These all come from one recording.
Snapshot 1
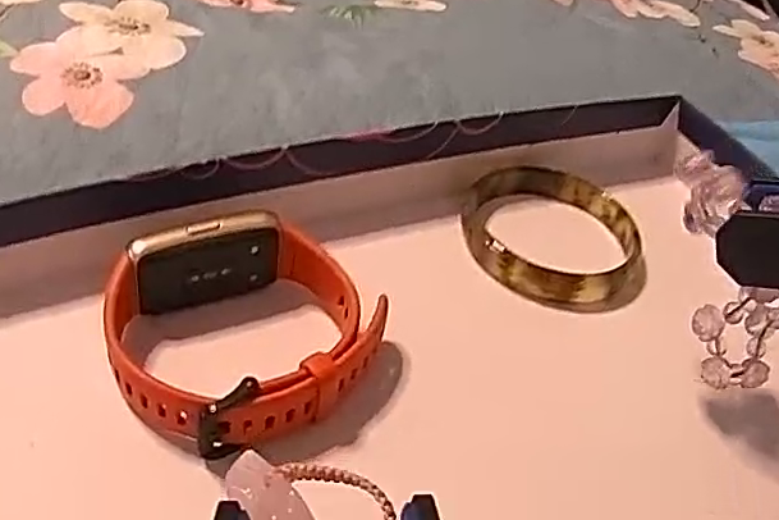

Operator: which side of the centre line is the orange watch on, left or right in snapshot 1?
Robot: Left
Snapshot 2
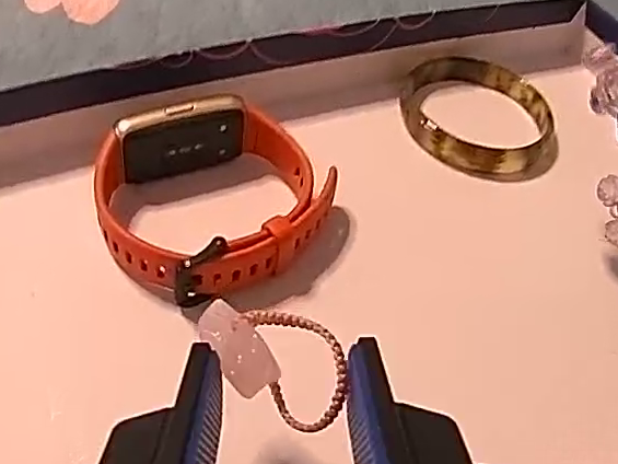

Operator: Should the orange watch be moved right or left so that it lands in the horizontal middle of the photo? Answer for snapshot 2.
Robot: Right
